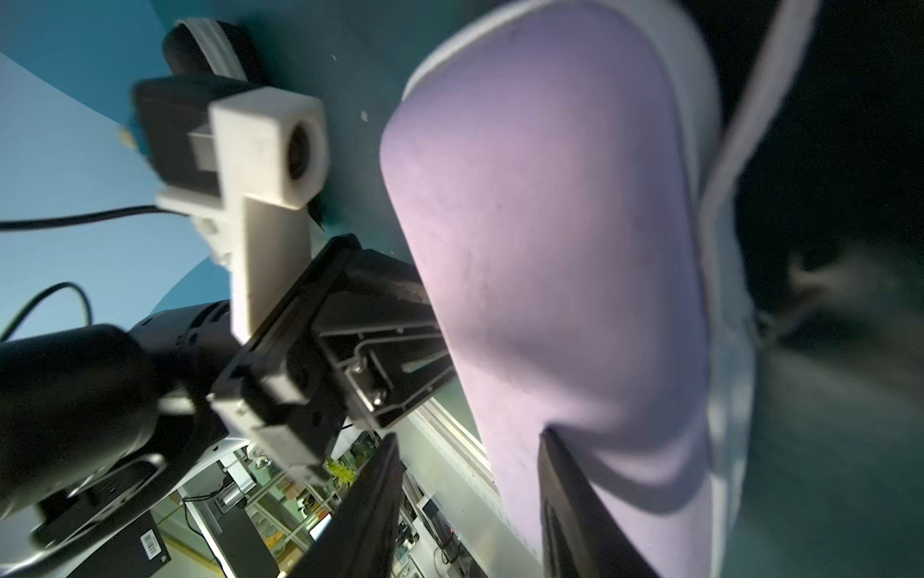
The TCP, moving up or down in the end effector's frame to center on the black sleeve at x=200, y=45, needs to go 0.12 m up.
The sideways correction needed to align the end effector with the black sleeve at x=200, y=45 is 0.18 m left.
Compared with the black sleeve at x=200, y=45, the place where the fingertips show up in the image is lower.
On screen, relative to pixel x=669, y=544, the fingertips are higher.
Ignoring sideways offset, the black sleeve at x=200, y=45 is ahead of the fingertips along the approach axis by 0.20 m.
